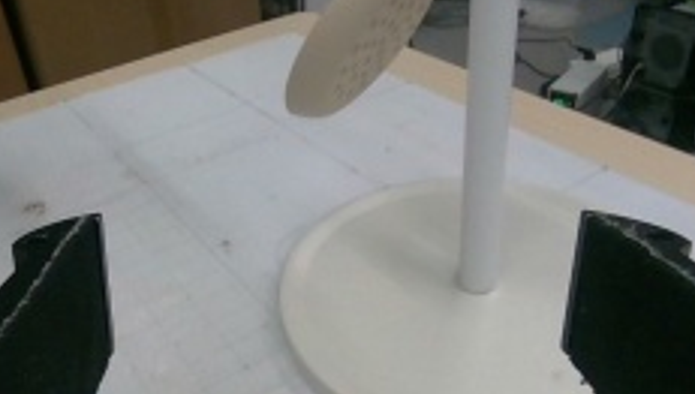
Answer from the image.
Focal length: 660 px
Given 80cm, is point x=230, y=212 nearer the camera than that?
[A] Yes
[B] No
Answer: A
From the camera's point of view, is point x=245, y=184 more than 23cm away?
[A] Yes
[B] No
Answer: A
Can you tell if point x=383, y=347 is closer to the camera than point x=166, y=278?
[A] No
[B] Yes
Answer: B
